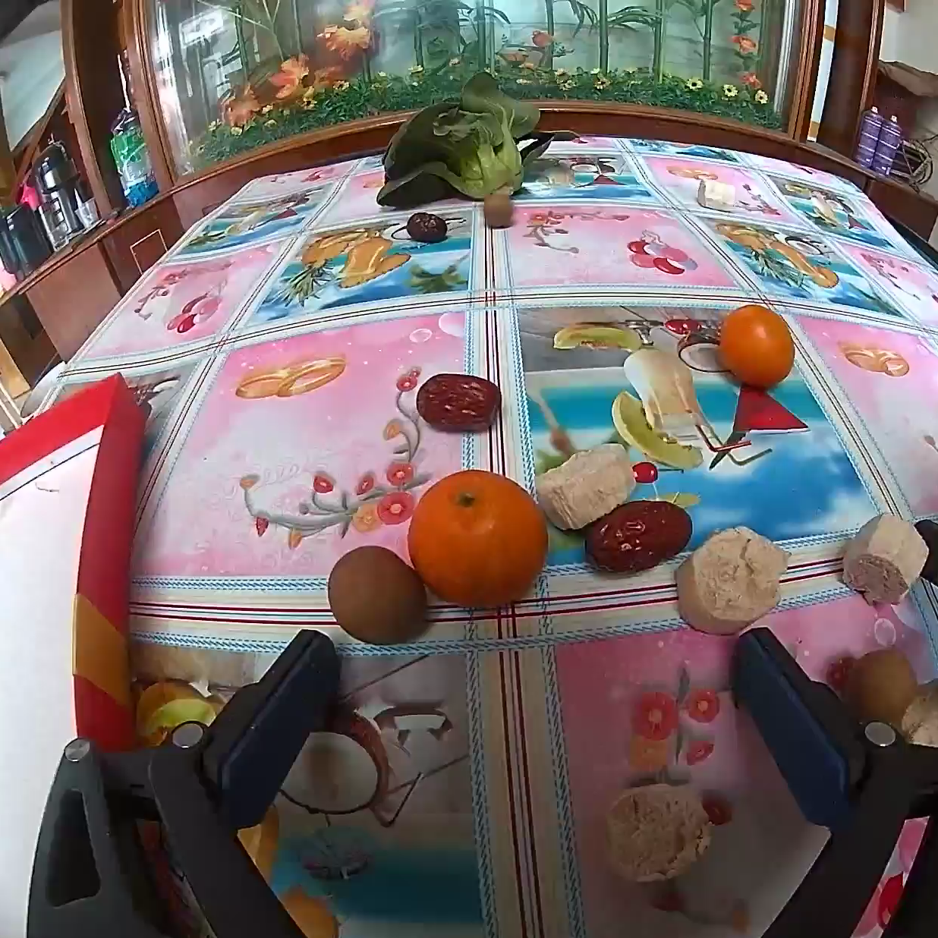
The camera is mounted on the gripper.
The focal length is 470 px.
**Does the small brown fruit at pixel <497, 208> or the red date at pixel <637, 535> sit farther from the camera?**
small brown fruit

**Does the dark date at pixel <427, 227> or the round brown fruit at pixel <378, 595> sit farther from the camera?**
dark date

**Does the picture-printed tablecloth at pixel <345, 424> or the leafy green vegetable sit farther from the camera?**
leafy green vegetable

**The red date at pixel <637, 535> — how wide is it in reality? Give it in centimetres. Number only.**
2

